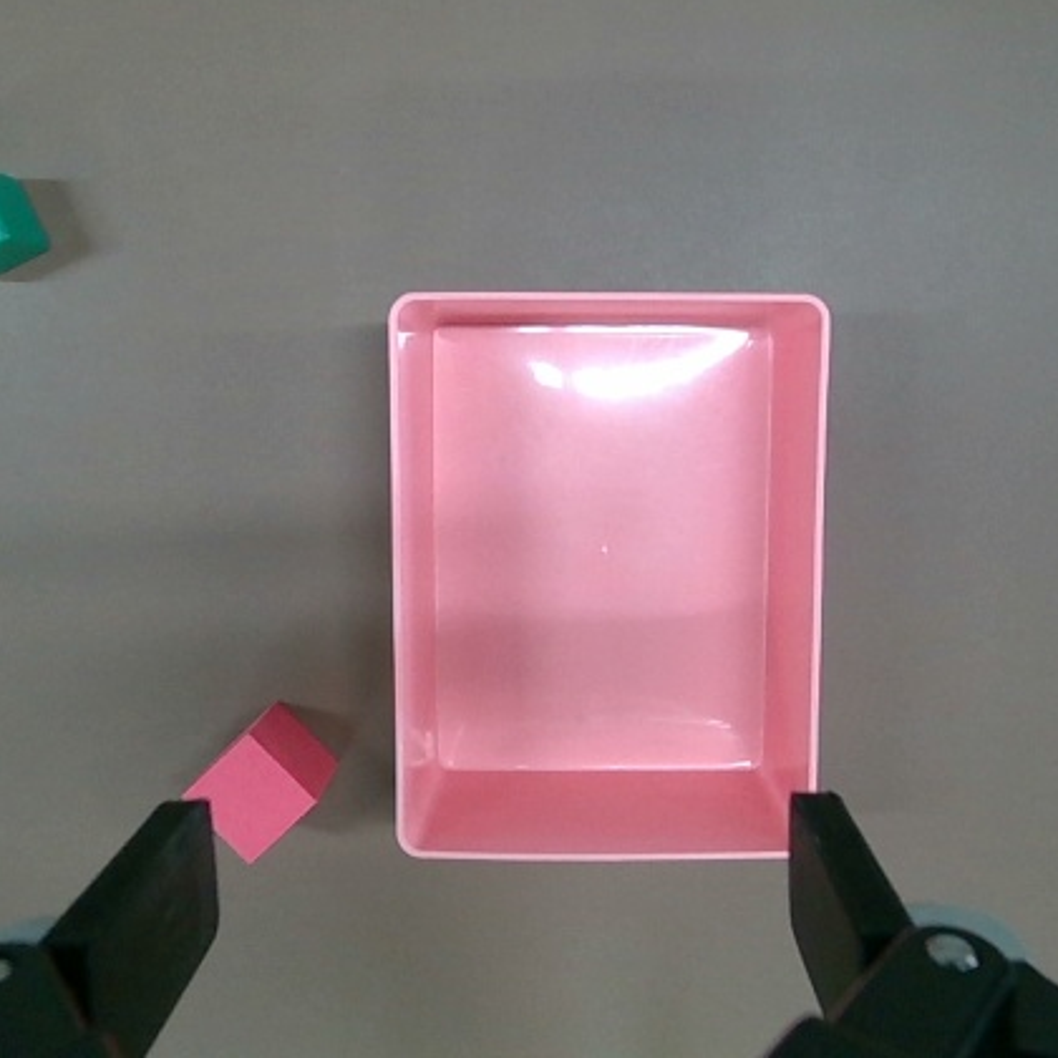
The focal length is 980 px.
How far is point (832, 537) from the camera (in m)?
0.64
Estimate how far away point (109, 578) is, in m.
0.64
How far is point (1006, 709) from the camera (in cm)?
64.5
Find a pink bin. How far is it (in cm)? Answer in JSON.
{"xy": [608, 454], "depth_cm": 63.1}
